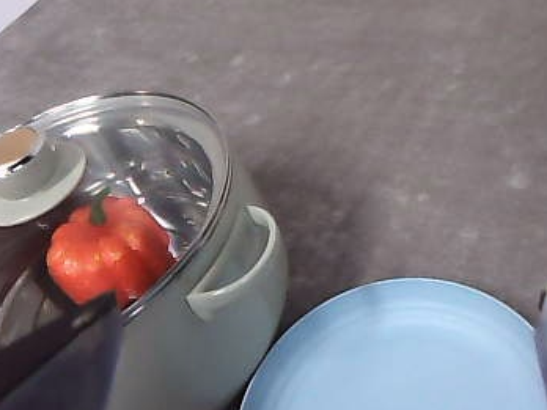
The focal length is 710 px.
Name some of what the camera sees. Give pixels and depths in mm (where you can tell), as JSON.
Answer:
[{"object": "pumpkin", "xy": [109, 248], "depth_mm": 482}, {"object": "glass lid", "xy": [51, 214]}]

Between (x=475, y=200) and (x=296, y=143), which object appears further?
(x=296, y=143)

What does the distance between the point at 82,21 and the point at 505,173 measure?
2.142 feet

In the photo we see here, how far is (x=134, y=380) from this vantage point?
401mm

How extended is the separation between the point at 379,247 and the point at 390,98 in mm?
178

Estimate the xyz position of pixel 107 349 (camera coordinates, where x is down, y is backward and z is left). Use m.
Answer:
(0.024, -0.123, 0.028)

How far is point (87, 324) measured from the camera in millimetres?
115

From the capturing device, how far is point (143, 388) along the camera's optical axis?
0.408m

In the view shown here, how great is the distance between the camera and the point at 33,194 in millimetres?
426

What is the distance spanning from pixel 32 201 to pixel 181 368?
0.129m

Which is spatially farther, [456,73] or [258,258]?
[456,73]

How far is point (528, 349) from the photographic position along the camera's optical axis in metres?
0.421

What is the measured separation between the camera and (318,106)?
67.8cm

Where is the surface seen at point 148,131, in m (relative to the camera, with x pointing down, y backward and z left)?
(-0.055, -0.532, 0.092)

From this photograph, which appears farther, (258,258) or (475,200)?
(475,200)

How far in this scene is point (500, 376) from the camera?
1.405 feet

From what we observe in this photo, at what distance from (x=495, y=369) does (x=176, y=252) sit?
9.37 inches

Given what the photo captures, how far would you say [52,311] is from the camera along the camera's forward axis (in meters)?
0.542
